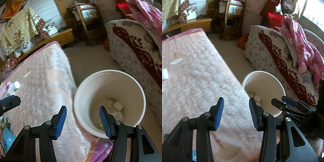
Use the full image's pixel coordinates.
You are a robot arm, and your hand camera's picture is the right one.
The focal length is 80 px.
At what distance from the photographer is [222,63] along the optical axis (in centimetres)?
28.4

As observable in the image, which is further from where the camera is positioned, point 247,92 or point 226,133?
point 247,92

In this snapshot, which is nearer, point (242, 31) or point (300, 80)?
point (300, 80)

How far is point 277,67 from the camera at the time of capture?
23.32 inches

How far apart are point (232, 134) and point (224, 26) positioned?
133.8 cm

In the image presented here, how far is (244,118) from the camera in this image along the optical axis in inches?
7.43

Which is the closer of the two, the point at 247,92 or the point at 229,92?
the point at 229,92

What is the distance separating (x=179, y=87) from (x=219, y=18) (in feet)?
4.805

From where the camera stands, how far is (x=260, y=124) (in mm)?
68

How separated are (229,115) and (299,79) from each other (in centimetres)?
58.6

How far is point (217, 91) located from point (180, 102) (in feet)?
0.390

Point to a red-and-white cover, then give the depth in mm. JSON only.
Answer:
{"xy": [281, 60], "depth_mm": 564}

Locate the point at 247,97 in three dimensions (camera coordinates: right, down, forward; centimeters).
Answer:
(1.5, 5.1, 23.1)

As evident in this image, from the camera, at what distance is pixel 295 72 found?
511mm

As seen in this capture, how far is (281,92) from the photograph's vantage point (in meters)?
0.415

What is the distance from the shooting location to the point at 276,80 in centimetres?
43.8

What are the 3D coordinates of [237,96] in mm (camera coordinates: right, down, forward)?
(-16, 45, 222)

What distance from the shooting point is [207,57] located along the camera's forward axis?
0.283m

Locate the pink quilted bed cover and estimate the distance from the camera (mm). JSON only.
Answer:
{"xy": [197, 77], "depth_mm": 219}

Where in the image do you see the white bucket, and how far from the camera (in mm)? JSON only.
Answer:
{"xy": [274, 79], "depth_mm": 441}
